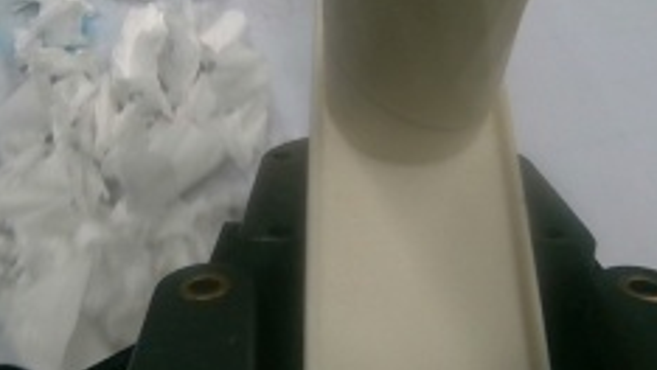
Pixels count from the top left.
* **the handle located at (422, 312) camera depth:** 74 millimeters
* **range to the point at (91, 309):** 176 millimeters
* **the point at (71, 234) distance from viewpoint:** 184 millimeters
* **distance between the point at (71, 234) and the handle located at (422, 312):** 141 millimeters
* **nearest to cam (the point at (237, 177)|the point at (192, 304)):** the point at (192, 304)
* **sensor-to-point at (515, 362) distance:** 70 millimeters
